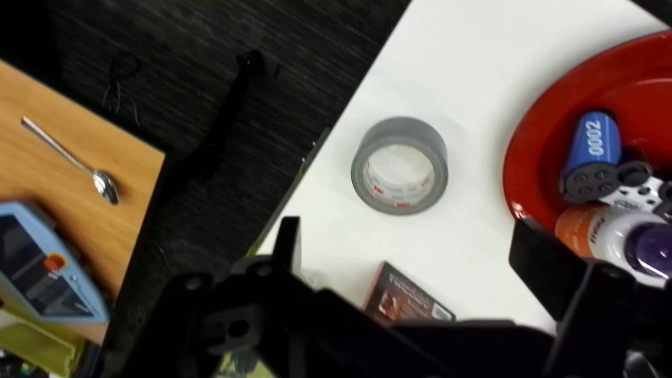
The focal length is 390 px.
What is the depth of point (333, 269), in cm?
56.8
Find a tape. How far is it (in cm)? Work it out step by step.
Location: (400, 163)
Endpoints: (399, 117), (399, 214)
Size in pixels = 214 - 117 = 97 px
Physical size ≈ 10.7 cm
Distance = focal length * physical size / size in pixels = 390 * 10.7 / 97 = 43.0 cm
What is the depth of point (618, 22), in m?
0.34
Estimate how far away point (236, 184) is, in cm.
147.4
